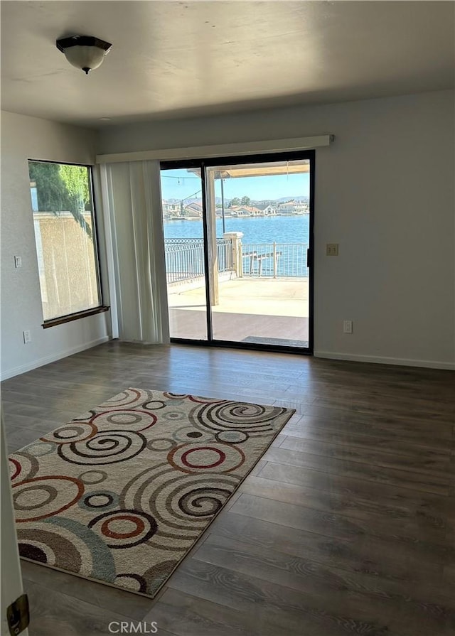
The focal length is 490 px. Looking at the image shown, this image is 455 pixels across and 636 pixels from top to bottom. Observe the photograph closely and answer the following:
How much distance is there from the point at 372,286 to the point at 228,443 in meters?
2.38

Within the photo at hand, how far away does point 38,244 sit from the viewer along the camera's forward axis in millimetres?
5086

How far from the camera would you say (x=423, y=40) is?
290 centimetres

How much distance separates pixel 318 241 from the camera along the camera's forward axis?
16.1ft

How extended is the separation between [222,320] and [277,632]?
4.35m

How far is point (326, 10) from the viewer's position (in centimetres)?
244

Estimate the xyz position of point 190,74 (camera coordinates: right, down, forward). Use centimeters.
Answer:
(-26, -171, 344)

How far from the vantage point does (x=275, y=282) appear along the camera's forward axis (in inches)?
213

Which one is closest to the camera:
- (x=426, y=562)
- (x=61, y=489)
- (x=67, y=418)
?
(x=426, y=562)

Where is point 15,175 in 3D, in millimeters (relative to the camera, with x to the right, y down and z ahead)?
(-2022, -1355, 4664)

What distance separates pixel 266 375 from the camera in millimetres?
4539

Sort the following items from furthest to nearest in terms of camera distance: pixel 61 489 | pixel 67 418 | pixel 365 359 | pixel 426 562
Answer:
pixel 365 359
pixel 67 418
pixel 61 489
pixel 426 562

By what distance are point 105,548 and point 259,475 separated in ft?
3.10

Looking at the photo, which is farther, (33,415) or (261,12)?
(33,415)

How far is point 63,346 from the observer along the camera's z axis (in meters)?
5.41

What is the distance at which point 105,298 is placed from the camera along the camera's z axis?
6.04 metres

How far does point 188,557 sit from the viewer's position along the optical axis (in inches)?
85.1

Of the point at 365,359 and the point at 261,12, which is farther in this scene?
the point at 365,359

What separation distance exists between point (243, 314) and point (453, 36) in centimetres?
379

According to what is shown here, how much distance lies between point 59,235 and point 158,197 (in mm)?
1163

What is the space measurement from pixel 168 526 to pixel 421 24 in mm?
2938

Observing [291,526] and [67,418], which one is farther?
[67,418]

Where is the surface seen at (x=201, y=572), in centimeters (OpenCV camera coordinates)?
(-11, 107, 207)
